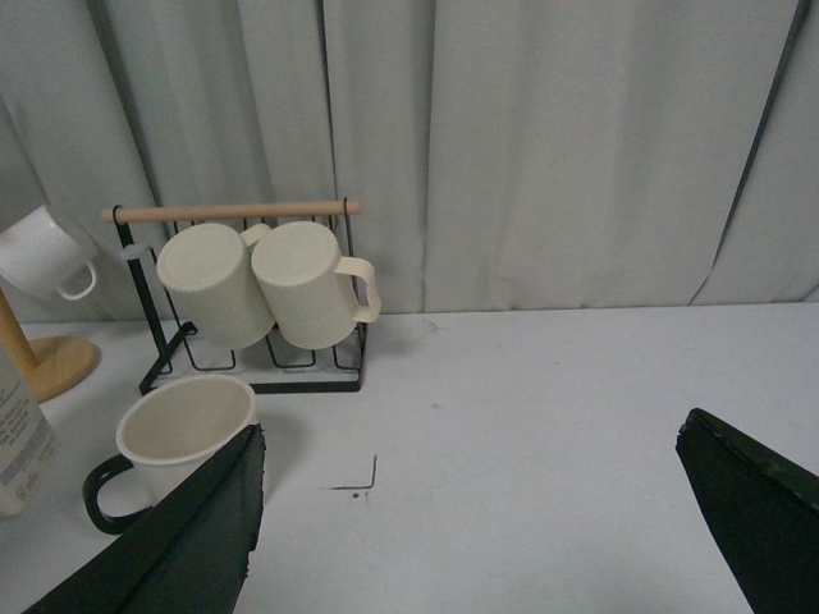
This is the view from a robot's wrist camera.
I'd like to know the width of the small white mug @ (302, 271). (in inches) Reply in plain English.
The span of the small white mug @ (302, 271) from edge to edge is 3.5 in.
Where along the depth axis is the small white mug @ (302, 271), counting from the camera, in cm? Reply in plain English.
Along the camera's viewing axis, the small white mug @ (302, 271) is 42.4 cm out.
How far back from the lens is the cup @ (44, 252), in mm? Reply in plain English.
The cup @ (44, 252) lies at roughly 490 mm from the camera.
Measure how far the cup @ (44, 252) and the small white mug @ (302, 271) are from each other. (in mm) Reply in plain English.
The straight-line distance between the cup @ (44, 252) and the small white mug @ (302, 271) is 275 mm.
